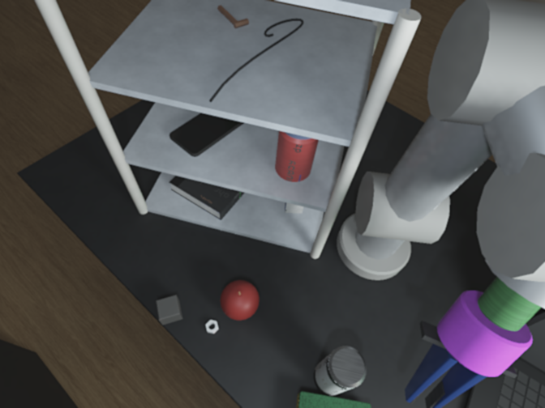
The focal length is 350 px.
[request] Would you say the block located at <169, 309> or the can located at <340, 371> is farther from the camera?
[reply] The block.
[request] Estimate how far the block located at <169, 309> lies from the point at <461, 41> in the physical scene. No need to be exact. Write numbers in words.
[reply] Fifty-six centimetres.
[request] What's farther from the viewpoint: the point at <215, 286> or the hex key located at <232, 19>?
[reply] The point at <215, 286>.
